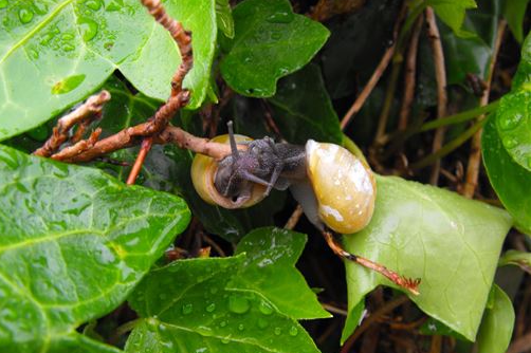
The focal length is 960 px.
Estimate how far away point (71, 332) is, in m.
0.161
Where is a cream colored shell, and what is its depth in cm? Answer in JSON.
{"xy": [341, 187], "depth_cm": 20.1}
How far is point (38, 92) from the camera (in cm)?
17.8
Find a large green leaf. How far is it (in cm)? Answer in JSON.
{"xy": [225, 323], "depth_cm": 18.5}
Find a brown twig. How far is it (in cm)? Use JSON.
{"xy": [440, 87], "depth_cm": 25.0}
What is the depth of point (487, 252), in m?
0.204
